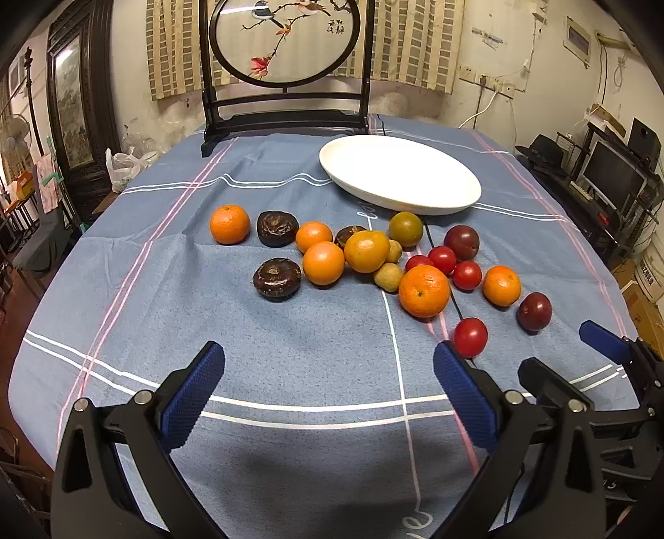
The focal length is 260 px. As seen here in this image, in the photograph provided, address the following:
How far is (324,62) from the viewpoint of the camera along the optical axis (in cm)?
39.0

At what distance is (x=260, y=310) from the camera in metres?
0.212

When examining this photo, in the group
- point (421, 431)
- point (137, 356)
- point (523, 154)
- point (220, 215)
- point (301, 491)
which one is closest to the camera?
point (301, 491)

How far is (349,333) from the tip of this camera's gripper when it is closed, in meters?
0.072

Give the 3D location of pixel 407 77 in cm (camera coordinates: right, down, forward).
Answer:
(32.0, -78.9, 76.5)

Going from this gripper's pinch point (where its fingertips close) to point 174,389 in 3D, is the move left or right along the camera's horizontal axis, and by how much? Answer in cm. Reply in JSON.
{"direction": "left", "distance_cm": 5.2}

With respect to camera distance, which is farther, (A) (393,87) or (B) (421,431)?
(A) (393,87)

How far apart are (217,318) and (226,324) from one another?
0.43 inches

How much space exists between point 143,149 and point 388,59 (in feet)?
4.577

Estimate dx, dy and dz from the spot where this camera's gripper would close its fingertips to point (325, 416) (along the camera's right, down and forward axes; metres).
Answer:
(-0.001, 0.063, 0.025)

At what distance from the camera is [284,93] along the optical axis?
432 mm

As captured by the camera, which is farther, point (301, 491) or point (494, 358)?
point (494, 358)

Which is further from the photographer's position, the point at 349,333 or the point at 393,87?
the point at 393,87

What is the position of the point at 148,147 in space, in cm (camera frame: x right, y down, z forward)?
(-106.5, -74.6, 109.5)

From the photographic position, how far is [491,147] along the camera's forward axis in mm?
558

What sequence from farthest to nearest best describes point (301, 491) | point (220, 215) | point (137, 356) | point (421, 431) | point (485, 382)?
point (220, 215) → point (137, 356) → point (421, 431) → point (301, 491) → point (485, 382)

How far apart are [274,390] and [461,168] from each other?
43.4cm

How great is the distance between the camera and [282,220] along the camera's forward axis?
0.265 metres

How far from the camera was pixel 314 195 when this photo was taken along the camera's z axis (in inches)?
12.97

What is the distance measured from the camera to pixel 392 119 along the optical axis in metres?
0.637

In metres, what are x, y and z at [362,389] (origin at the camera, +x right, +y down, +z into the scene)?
(0.025, 0.084, 0.169)

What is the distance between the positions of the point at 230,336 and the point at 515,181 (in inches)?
23.82

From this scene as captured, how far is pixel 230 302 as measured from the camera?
0.215 metres

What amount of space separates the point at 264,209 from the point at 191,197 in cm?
13.1

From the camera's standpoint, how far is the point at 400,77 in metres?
0.782

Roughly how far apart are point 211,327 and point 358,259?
0.139m

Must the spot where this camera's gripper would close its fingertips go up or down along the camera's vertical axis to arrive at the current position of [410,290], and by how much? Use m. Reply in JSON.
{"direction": "up", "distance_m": 0.021}
